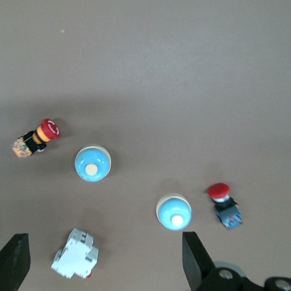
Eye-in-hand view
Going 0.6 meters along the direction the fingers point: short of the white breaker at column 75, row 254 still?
No.

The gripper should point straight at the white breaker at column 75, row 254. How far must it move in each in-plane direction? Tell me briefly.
Roughly 0.072 meters left and 0.181 meters down.

